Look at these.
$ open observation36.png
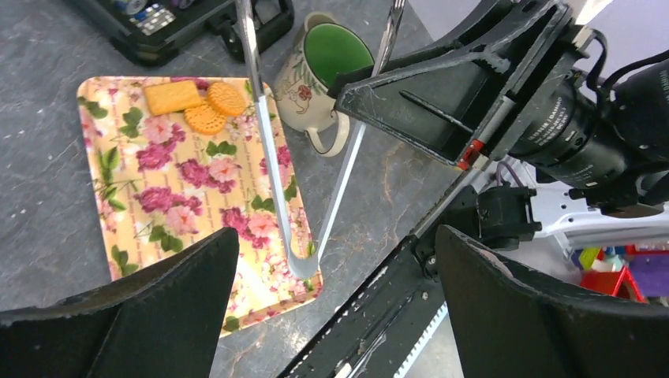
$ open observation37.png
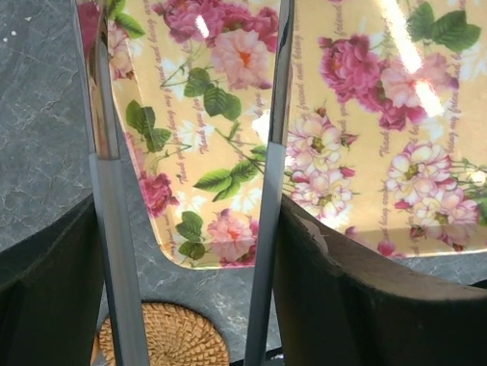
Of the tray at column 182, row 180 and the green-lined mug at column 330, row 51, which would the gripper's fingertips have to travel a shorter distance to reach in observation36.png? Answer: The tray.
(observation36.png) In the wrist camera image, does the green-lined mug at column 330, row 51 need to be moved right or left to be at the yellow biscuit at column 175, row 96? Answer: Left.
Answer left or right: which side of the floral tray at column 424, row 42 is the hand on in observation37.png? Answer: Left.
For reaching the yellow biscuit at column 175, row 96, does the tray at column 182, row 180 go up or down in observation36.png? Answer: Up.
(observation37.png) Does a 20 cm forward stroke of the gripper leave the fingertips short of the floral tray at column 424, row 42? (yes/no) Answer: No.
